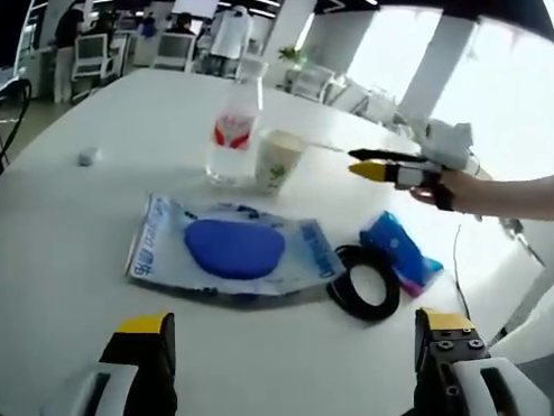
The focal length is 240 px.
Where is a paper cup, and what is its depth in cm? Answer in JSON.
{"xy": [280, 150], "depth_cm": 29.9}
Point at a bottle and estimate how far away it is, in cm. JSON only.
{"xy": [233, 130], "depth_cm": 26.9}
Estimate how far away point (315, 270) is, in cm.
24.2
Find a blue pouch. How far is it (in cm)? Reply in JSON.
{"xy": [415, 268], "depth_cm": 30.0}
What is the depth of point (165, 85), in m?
0.63
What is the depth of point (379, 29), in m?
3.09
